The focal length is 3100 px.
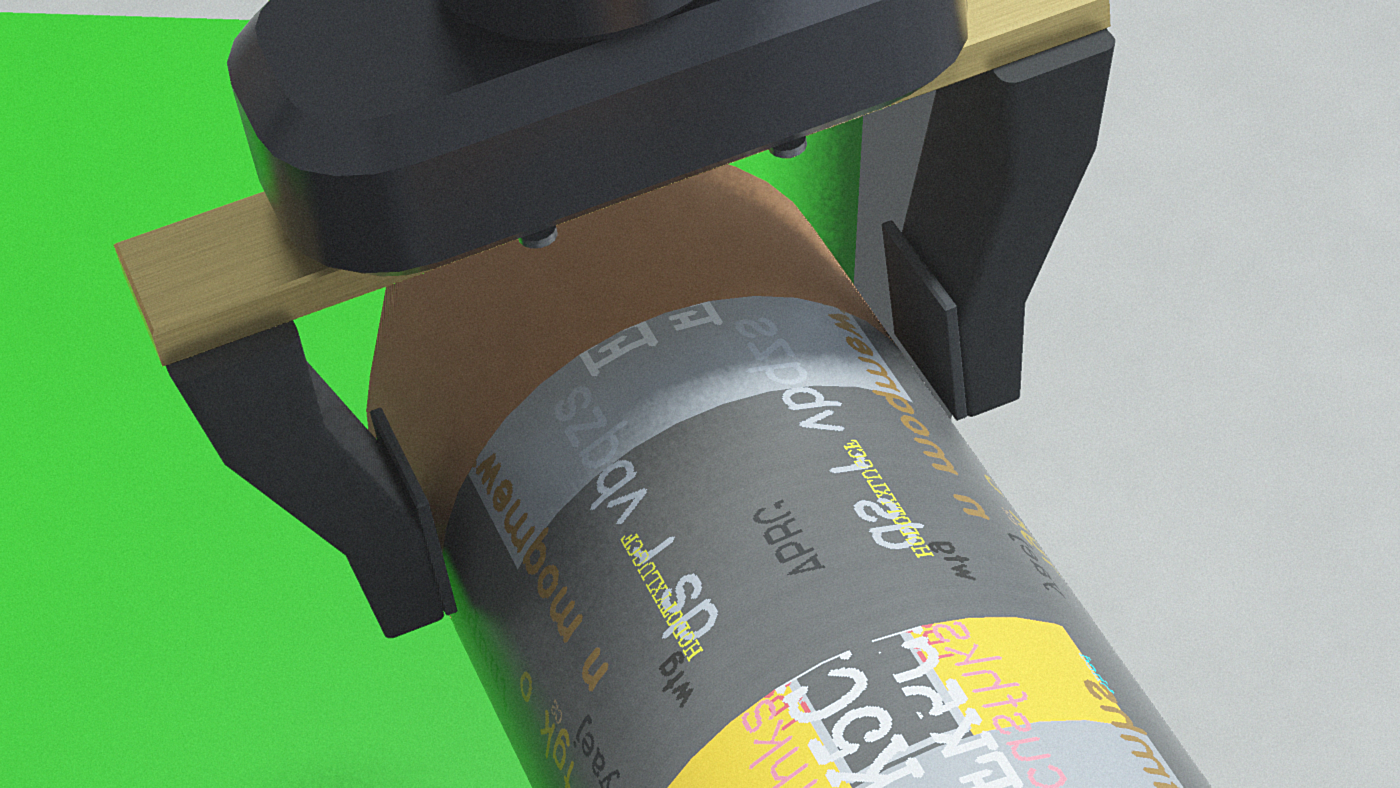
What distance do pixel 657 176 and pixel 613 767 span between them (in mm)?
74

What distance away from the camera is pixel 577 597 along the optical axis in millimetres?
401

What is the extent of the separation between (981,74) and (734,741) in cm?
9.8

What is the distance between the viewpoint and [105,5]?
2.150 metres

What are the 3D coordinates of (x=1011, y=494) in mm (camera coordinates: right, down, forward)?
(190, 61, 1890)

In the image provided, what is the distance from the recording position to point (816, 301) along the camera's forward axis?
433 mm

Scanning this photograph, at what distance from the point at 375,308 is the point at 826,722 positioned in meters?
0.507

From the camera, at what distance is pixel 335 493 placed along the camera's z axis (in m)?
0.405

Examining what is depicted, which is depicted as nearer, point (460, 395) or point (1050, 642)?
point (1050, 642)

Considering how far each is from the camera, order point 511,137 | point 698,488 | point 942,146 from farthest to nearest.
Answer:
1. point 942,146
2. point 698,488
3. point 511,137

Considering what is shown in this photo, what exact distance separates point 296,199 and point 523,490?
0.202 feet

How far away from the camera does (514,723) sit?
16.37 inches

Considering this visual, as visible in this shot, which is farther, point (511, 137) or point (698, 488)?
point (698, 488)

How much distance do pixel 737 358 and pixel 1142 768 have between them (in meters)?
0.084

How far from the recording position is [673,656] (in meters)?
0.385

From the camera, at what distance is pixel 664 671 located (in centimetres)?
38.4

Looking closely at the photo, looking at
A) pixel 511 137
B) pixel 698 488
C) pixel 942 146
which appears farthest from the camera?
pixel 942 146

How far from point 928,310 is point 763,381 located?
3.6cm

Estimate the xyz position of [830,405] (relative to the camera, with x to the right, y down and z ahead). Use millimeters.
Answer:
(17, 2, 410)

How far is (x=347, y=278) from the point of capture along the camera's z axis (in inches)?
15.21

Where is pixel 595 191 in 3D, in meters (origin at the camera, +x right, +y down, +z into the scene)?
(-0.013, -0.025, 0.378)

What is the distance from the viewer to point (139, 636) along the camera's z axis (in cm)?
80.1
